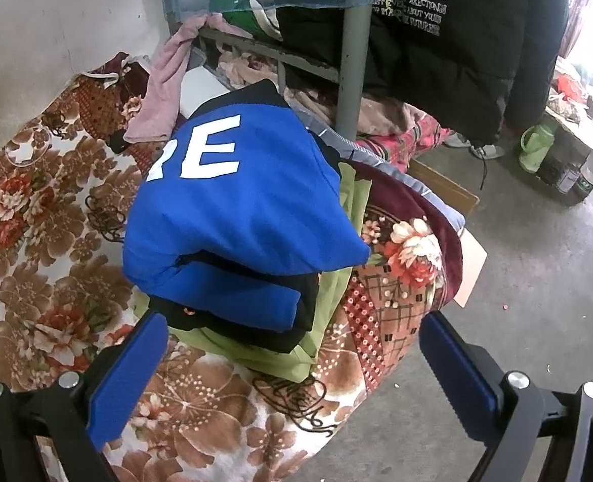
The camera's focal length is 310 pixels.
How far away from the viewer does the spot at (227, 420) sit?
a: 20.2 cm
b: 40.8 cm
Answer: b
Hey, which is nearer the camera, the spot at (276, 44) or the spot at (189, 279)?
a: the spot at (276, 44)
b: the spot at (189, 279)
Answer: b
The spot at (144, 209) or the spot at (336, 370): which one is farther away from the camera?
a: the spot at (144, 209)
b: the spot at (336, 370)
Answer: b
